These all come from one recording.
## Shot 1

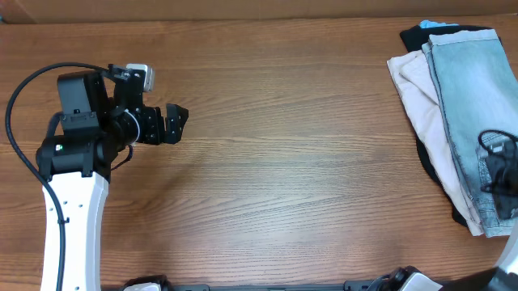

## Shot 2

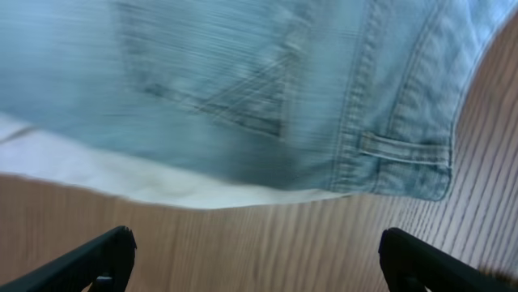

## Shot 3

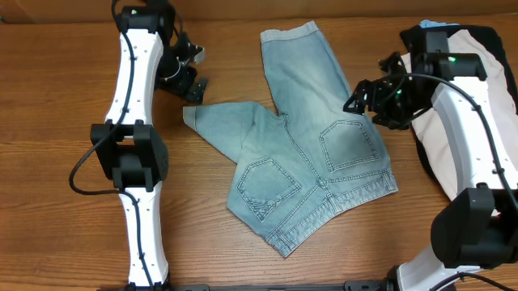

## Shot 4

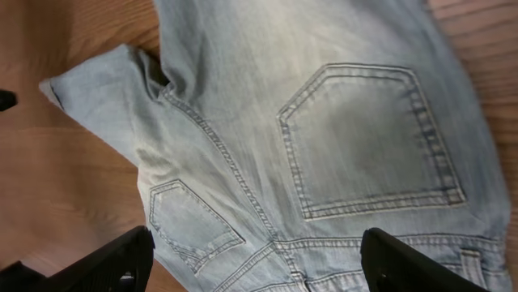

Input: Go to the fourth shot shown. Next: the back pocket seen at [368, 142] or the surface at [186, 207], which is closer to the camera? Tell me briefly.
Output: Should be the back pocket seen at [368, 142].
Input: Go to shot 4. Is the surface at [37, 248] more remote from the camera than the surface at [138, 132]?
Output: Yes
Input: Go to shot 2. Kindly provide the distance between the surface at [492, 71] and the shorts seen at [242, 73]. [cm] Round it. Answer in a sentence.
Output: They're about 21 centimetres apart.
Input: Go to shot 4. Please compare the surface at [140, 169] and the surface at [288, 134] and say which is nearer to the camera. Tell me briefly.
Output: The surface at [288, 134].
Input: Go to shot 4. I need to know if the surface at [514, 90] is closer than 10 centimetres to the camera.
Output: No
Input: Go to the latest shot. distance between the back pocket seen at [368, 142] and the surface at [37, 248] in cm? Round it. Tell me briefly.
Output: ~89 centimetres
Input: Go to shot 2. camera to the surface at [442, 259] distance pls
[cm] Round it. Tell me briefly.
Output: Depth: 7 centimetres.
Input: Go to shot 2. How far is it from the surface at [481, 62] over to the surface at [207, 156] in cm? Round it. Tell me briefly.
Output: Around 23 centimetres.
